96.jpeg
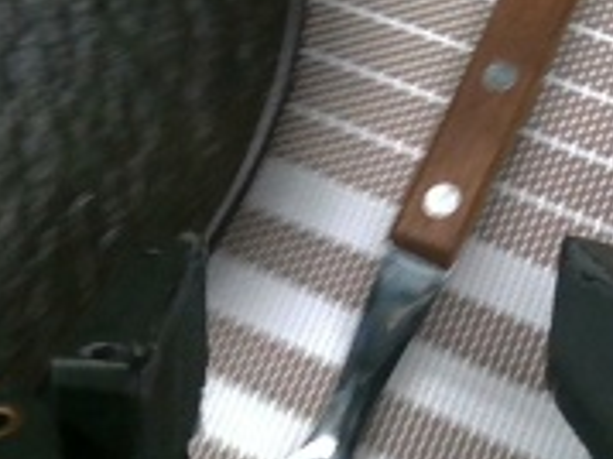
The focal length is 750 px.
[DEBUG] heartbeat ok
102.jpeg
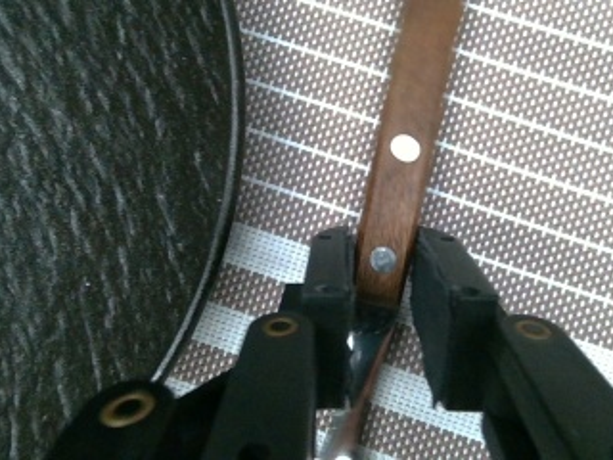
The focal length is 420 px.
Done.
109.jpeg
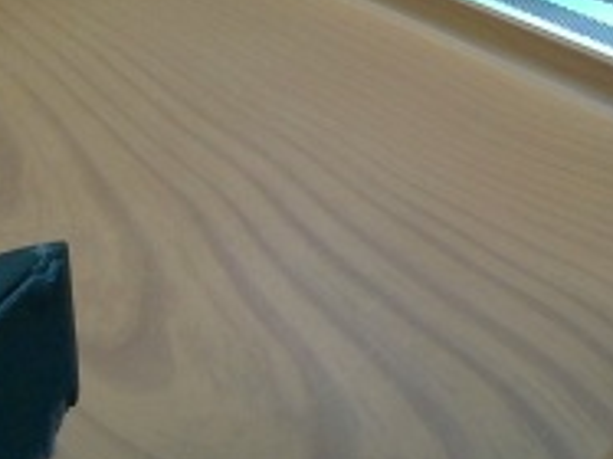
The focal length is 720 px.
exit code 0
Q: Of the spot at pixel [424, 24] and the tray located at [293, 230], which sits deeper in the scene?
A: It's the spot at pixel [424, 24].
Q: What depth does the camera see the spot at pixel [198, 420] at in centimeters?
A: 15.0 cm.
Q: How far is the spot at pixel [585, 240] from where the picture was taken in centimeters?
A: Maybe 16.9 cm.
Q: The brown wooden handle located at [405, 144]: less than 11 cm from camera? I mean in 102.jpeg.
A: yes
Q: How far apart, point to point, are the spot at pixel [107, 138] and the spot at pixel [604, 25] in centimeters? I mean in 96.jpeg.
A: 10.7 cm or so.
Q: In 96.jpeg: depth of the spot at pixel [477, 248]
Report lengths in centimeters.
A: Roughly 14.9 cm.
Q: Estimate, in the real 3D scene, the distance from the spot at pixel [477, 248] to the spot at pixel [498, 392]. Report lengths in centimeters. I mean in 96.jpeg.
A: 2.8 cm or so.
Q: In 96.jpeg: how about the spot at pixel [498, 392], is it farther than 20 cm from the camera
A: no
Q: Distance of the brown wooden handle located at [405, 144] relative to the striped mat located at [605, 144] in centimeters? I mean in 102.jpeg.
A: Roughly 6.3 cm in a straight line.
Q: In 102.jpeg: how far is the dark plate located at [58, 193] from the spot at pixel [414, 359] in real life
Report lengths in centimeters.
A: Approximately 10.4 cm.
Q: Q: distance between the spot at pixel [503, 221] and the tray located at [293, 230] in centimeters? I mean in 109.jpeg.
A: roughly 5.3 cm
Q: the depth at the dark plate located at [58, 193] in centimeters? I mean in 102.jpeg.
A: Somewhere near 11.4 cm.
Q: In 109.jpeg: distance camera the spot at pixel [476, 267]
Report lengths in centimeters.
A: About 16.8 cm from the camera.
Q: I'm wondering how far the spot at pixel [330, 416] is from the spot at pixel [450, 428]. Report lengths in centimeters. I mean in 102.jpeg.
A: My estimate is 3.8 cm.
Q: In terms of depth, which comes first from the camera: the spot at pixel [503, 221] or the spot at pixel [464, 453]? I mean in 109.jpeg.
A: The spot at pixel [464, 453] is in front.
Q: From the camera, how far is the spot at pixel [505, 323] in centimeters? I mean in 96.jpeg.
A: The depth is 14.4 cm.
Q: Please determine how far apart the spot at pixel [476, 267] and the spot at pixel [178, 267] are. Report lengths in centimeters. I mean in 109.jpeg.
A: It comes to 7.3 cm.
